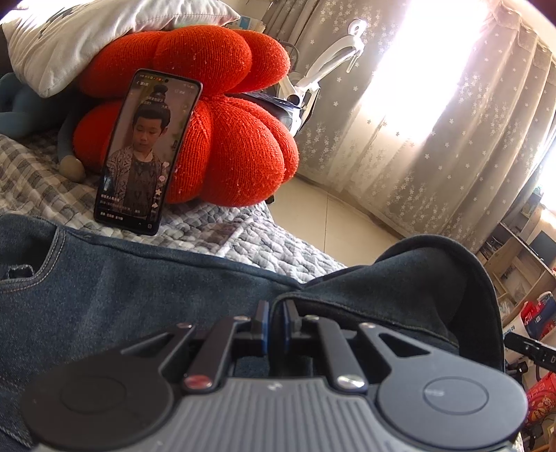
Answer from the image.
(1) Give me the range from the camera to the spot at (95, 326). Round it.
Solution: I'd say 5in.
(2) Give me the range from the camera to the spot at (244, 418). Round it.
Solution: I'd say 2in.
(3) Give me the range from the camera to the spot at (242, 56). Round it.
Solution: I'd say 10in.
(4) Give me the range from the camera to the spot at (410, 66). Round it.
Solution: I'd say 52in.
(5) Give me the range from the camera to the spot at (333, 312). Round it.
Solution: I'd say 6in.
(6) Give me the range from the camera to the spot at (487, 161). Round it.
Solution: I'd say 57in.
